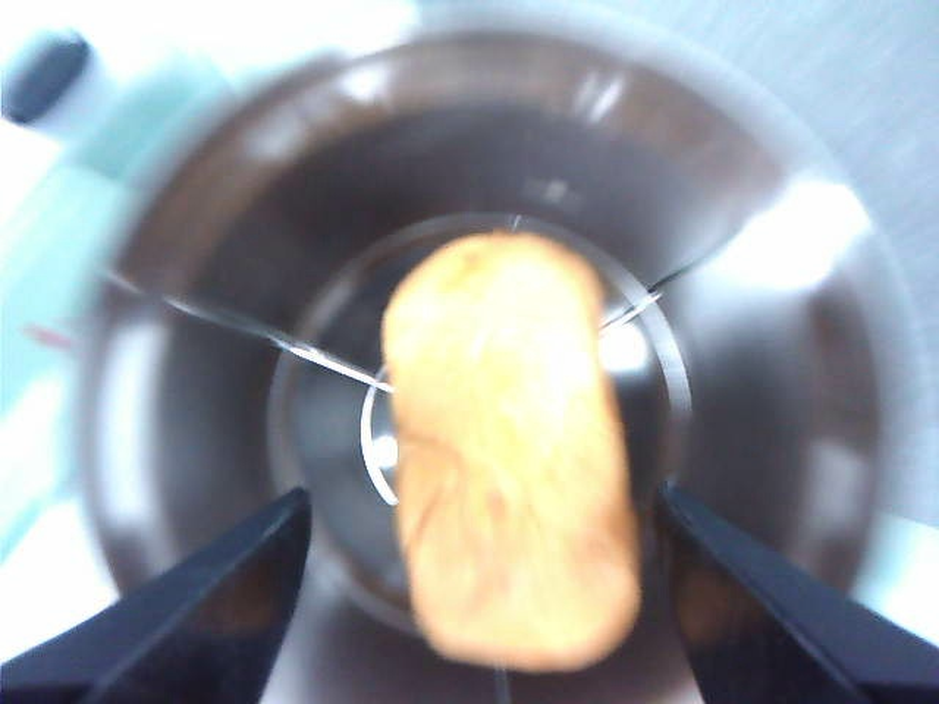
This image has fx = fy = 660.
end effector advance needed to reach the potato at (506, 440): 0.007 m
